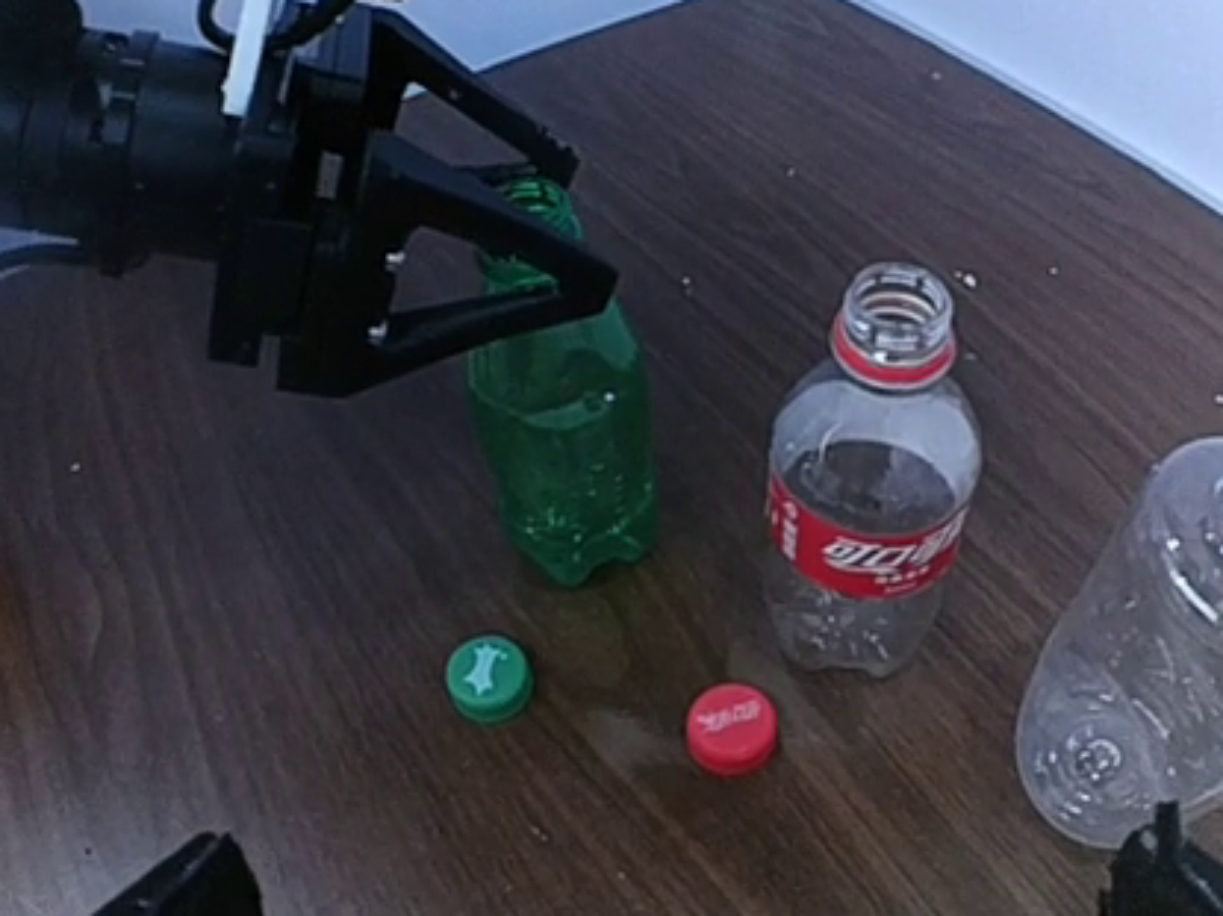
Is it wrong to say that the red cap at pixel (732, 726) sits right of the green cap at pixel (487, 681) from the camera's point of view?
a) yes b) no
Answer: b
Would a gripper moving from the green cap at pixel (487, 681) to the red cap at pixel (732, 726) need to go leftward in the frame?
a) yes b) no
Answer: b
